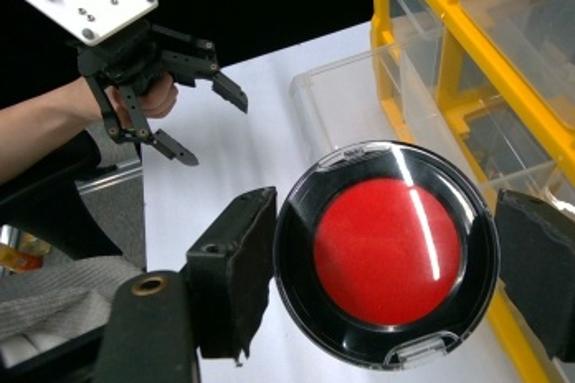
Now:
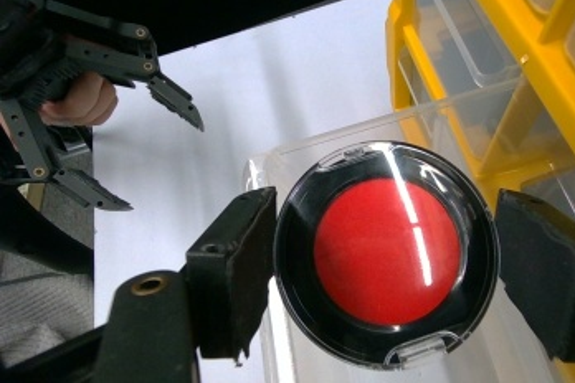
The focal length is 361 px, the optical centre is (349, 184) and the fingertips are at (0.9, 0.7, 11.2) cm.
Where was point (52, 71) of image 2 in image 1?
[150, 70]
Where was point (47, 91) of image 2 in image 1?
[142, 85]
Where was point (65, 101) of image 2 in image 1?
[147, 95]
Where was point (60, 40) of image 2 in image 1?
[159, 49]
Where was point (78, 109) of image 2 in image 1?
[155, 102]
